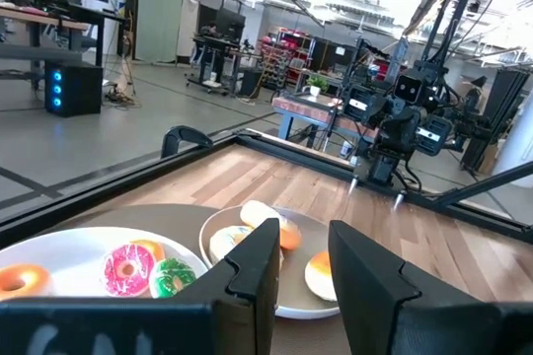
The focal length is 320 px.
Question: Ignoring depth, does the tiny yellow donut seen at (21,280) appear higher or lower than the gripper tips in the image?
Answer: In the image, the tiny yellow donut seen at (21,280) appears lower than the gripper tips.

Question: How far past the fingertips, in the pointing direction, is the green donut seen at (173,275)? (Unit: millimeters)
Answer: 134 millimeters ahead.

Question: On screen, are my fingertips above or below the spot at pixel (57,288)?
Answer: In the image, the fingertips are above the spot at pixel (57,288).

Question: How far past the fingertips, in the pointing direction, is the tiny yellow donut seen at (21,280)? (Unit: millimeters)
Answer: 115 millimeters ahead.

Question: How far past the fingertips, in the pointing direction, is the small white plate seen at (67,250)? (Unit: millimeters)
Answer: 169 millimeters ahead.

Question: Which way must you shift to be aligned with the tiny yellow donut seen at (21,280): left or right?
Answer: Left, that's it.

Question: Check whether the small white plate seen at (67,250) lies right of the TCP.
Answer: nope

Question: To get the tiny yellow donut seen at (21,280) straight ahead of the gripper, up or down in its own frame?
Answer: In the gripper frame, pointing straight at the tiny yellow donut seen at (21,280) requires the gripper to move down.

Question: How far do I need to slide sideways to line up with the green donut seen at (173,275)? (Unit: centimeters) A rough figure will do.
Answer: Roughly 10 centimeters left for the green donut seen at (173,275).

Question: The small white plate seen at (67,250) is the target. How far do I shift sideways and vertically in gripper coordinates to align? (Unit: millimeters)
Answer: In the gripper's frame, pointing the fingers straight at the small white plate seen at (67,250) calls for a shift of 219 millimeters left and 113 millimeters down.

